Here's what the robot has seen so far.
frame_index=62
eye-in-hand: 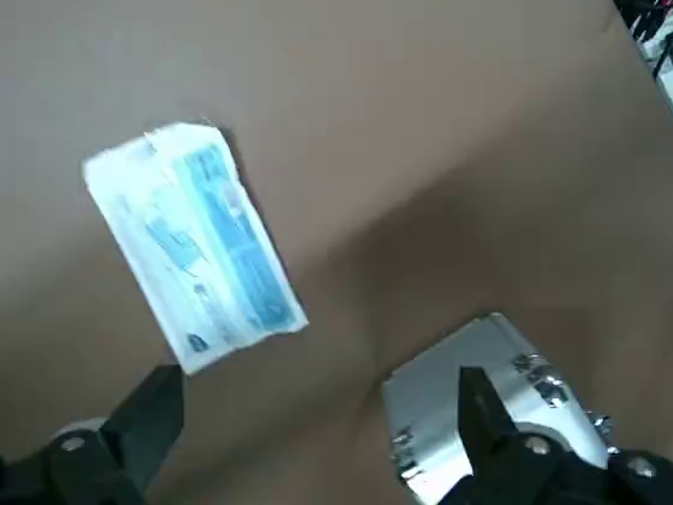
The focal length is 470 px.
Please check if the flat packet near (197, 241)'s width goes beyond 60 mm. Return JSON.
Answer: {"value": true}
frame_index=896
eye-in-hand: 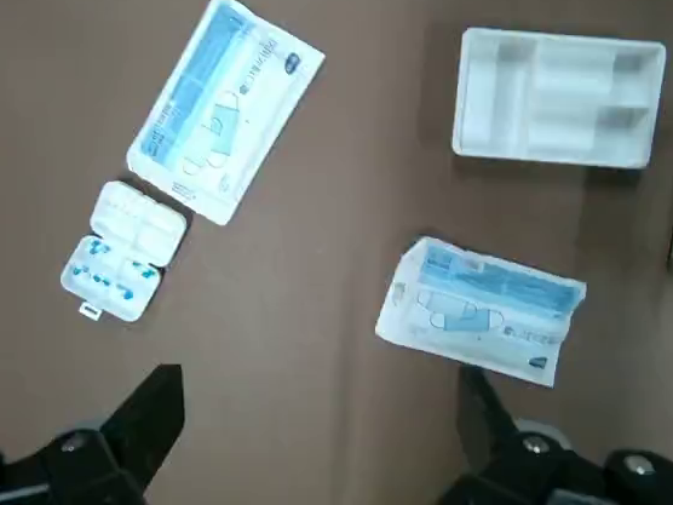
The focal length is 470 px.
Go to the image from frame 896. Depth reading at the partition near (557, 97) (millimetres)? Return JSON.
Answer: {"value_mm": 575}
